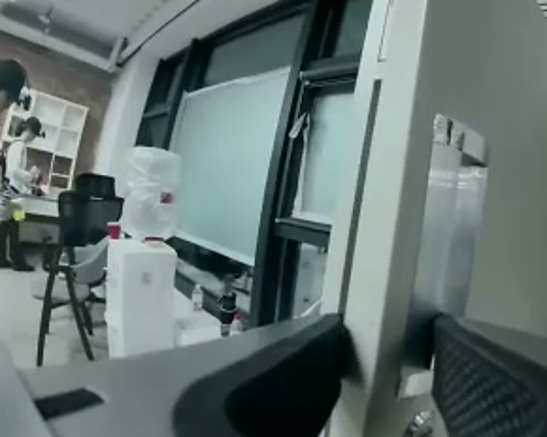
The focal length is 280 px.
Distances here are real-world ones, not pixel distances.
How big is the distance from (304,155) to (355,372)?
148.2cm

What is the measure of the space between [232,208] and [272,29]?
138.4 cm

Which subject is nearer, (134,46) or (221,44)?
(221,44)

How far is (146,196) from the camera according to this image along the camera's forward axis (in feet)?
4.889

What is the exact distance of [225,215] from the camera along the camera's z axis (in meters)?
2.052

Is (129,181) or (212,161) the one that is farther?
(212,161)

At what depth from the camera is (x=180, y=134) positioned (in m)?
2.784

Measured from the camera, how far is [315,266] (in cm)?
160.6

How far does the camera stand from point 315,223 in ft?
4.492

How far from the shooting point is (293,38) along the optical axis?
1.786 meters

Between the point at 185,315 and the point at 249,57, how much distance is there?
75.56 inches

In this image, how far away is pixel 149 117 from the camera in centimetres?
337.6

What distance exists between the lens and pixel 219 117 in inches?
88.87

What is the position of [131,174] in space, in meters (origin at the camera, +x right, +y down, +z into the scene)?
(-0.732, -0.205, 1.502)

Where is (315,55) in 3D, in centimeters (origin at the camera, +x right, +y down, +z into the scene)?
(19.2, -94.2, 150.9)

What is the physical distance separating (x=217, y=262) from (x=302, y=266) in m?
0.756

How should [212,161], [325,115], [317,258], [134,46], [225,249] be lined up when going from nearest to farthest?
1. [325,115]
2. [317,258]
3. [225,249]
4. [212,161]
5. [134,46]

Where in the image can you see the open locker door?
(481, 102)
